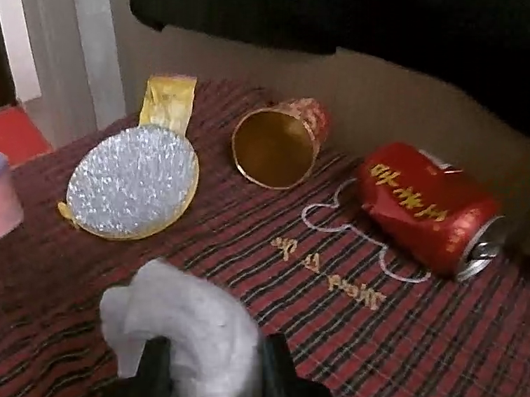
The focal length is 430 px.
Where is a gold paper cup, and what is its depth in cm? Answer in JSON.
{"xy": [278, 145], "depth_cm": 32.8}
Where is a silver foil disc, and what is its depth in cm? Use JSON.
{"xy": [134, 180], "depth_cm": 31.8}
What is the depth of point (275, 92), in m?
0.436
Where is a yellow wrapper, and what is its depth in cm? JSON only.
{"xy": [170, 100], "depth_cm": 36.3}
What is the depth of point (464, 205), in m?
0.227
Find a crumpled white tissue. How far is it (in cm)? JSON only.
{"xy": [198, 335], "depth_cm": 10.7}
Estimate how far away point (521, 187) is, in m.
0.247
